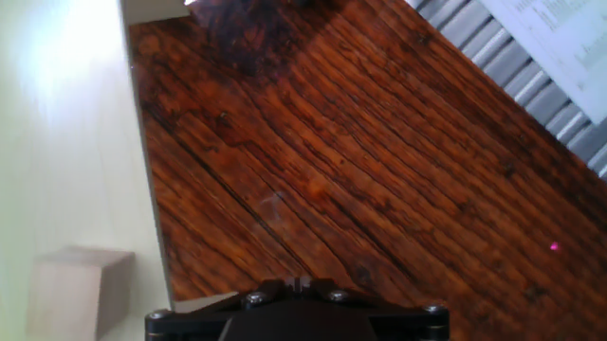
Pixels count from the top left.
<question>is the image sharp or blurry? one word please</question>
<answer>blurry</answer>
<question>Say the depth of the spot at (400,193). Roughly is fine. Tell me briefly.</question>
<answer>Around 0.59 m.</answer>
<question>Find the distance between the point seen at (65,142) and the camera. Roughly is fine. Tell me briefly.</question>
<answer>0.32 m, roughly.</answer>
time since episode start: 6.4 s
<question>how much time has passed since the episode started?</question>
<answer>6.4 seconds have passed since the episode started.</answer>
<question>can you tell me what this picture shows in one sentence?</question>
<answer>a view past a dark gripper of a reddish-brown wood surface, with a pale board holding a light block on the left and a grey ribbed thing with a printed sheet at the top right.</answer>
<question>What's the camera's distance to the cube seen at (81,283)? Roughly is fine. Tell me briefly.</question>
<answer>Depth: 0.29 m.</answer>
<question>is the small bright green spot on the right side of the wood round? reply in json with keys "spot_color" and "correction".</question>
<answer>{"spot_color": "pink", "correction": "the small bright spot on the right side of the wood is pink, not green"}</answer>
